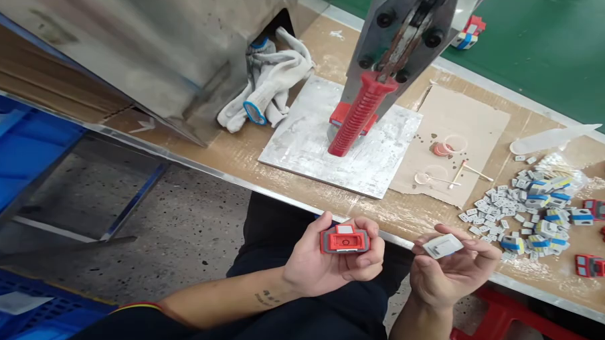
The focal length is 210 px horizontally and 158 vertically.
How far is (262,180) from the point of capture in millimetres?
327

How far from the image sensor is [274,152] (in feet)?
1.056

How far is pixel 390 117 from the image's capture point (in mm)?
338

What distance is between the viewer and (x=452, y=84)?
37.8cm

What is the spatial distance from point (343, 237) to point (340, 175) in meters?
0.147

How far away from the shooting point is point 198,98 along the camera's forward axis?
0.266 metres

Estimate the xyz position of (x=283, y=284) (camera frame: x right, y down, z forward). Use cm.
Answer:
(-2.1, 15.9, 20.1)

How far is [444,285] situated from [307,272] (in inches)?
5.76

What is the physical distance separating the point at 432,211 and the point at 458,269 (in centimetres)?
13.4

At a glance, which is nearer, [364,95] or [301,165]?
[364,95]

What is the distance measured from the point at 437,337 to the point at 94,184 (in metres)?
1.426

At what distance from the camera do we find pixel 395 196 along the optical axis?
12.37 inches

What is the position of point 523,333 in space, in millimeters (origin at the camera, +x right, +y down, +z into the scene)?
(1269, 1239, 872)

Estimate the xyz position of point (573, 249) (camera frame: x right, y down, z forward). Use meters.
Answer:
(0.495, 0.187, 0.299)

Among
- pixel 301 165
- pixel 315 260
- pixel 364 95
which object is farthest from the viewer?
pixel 301 165

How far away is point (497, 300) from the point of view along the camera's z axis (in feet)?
2.647

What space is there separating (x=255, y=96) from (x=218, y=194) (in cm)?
90.0

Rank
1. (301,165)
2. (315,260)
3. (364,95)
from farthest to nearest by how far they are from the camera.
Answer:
(301,165) > (315,260) > (364,95)

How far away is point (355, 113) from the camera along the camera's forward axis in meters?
0.159

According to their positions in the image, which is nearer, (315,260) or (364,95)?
(364,95)

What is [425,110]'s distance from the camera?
358 millimetres

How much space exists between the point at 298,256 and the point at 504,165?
40.6 centimetres
